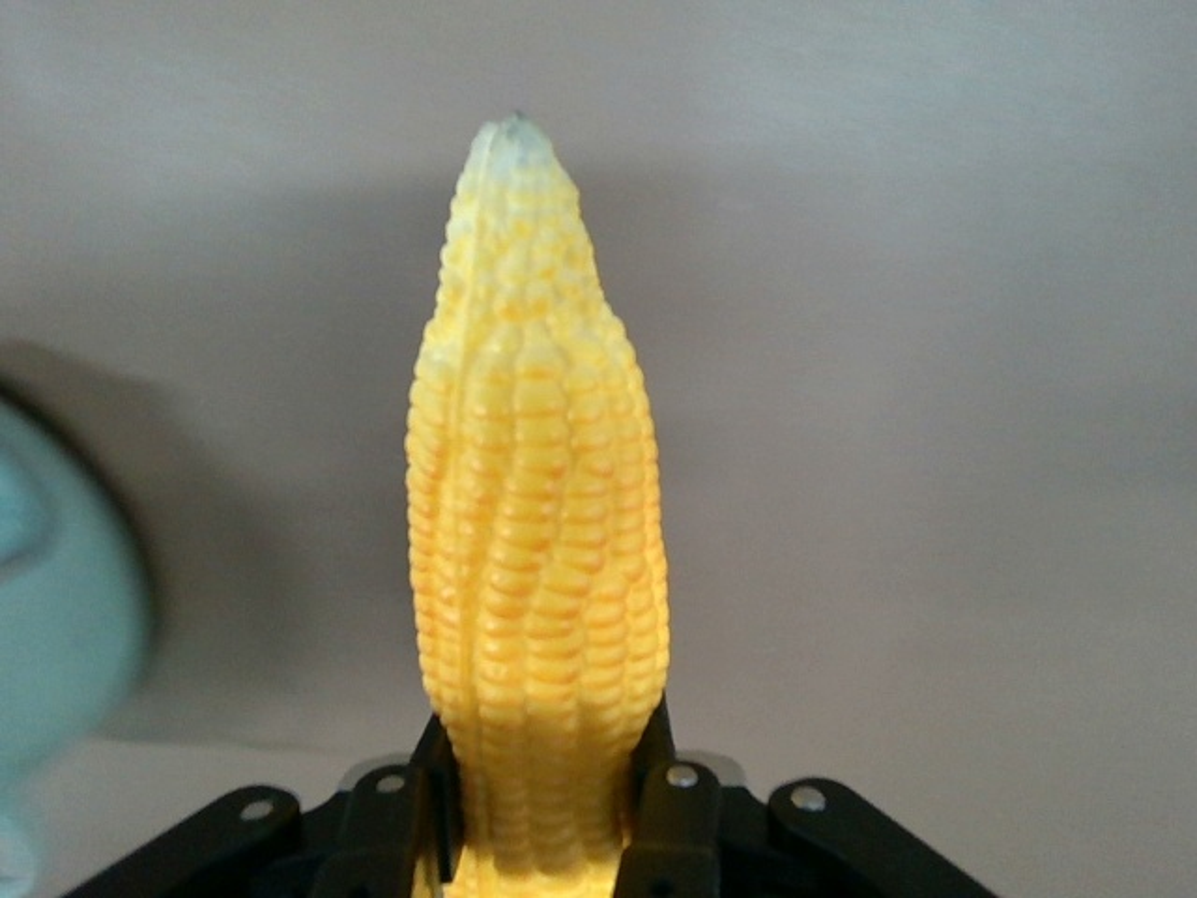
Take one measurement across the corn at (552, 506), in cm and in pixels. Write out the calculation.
Actual size ≈ 4.4 cm
Opposite edges: (408, 513), (656, 502)
Apparent size = √((656 − 408)² + (513 − 502)²) = 248 px
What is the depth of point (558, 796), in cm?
12.8
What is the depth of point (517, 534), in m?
0.115
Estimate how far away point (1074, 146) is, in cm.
25.9
